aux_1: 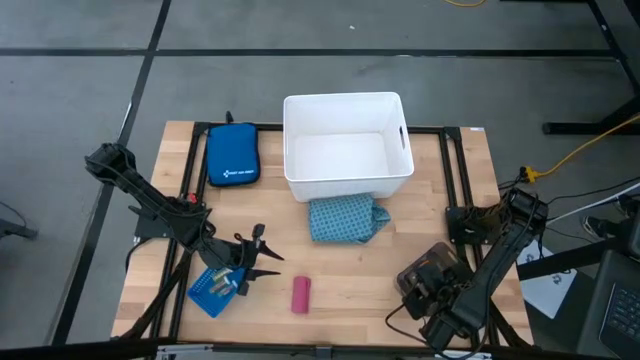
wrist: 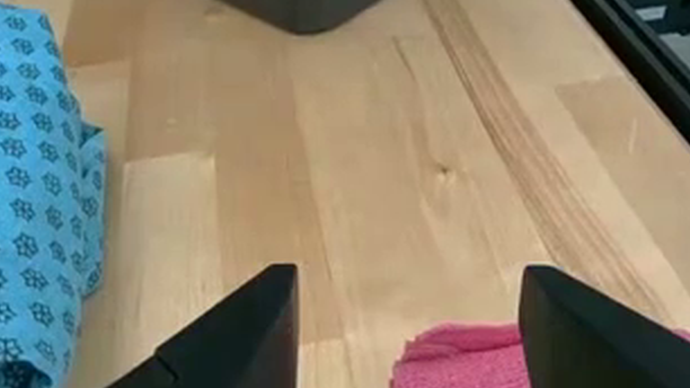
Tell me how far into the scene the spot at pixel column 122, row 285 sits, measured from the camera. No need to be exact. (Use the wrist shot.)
About 369mm

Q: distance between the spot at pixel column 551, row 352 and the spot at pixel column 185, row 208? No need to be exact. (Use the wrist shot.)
About 343mm

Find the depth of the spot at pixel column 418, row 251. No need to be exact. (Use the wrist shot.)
About 387mm

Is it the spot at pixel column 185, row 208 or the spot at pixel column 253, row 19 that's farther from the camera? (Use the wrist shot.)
The spot at pixel column 253, row 19

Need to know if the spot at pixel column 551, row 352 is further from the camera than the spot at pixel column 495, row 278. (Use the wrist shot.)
No

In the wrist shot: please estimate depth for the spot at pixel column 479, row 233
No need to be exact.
About 398mm

